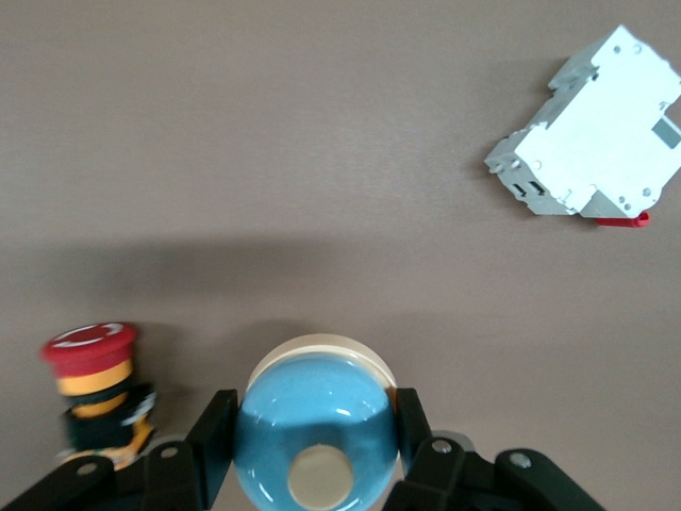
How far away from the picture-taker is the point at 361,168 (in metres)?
0.21

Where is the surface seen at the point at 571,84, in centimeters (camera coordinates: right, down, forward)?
(11.1, -8.3, 19.7)

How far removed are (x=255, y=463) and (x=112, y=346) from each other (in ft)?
0.34

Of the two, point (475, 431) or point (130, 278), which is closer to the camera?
point (130, 278)

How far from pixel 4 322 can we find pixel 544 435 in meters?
0.30

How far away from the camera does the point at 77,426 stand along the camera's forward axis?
189 mm

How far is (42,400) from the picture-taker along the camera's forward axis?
0.698ft

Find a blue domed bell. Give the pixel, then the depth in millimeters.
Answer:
(316, 427), 124 millimeters

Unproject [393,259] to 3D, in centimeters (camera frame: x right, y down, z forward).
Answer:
(2.7, 0.1, 21.8)

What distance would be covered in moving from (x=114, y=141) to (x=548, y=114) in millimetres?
213

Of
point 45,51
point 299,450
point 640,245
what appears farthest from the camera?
point 640,245

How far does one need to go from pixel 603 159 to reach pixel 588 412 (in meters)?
0.14

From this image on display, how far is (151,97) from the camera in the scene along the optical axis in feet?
0.67

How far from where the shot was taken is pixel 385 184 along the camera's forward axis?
0.703 ft

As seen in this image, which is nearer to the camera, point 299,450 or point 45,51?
point 299,450

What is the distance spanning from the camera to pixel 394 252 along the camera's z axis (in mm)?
218

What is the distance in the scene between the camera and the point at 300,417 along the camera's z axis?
125 mm

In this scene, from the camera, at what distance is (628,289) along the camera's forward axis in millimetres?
229
